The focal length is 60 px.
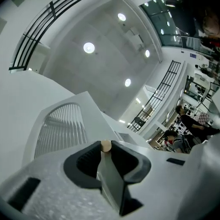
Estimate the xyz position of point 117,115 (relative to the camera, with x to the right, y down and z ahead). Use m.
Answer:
(0.793, 0.609, 6.779)

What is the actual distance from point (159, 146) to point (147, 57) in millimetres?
9674

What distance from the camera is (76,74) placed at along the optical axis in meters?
3.635

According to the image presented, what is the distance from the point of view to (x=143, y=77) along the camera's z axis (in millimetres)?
5780

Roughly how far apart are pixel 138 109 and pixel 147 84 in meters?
2.858

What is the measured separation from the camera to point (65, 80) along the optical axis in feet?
11.319

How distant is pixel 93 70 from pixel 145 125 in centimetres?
512.0

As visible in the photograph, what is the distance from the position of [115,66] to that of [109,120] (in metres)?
4.537

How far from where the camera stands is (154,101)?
4.515 metres

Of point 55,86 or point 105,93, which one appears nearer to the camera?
point 55,86

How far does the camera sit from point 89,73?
3.972m

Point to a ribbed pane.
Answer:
(60, 129)

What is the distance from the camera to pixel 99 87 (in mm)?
4898

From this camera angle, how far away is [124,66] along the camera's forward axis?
15.144 ft

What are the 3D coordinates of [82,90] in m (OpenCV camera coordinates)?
(-2.029, -1.421, 4.419)

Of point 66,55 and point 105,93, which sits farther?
point 105,93

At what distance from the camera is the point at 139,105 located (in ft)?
22.663

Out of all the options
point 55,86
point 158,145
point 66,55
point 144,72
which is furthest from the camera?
point 158,145
